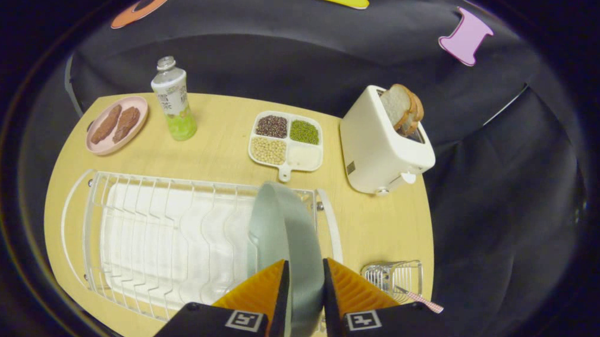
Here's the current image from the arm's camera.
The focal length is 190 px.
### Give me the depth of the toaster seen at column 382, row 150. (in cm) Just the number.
30.7

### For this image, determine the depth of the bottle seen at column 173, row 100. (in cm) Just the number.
27.5

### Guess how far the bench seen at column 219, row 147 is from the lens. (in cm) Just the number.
39.9

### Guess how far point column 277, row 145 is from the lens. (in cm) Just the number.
43.5

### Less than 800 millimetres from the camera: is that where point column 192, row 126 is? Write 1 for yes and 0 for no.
1

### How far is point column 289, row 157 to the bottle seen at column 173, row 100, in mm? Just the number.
286

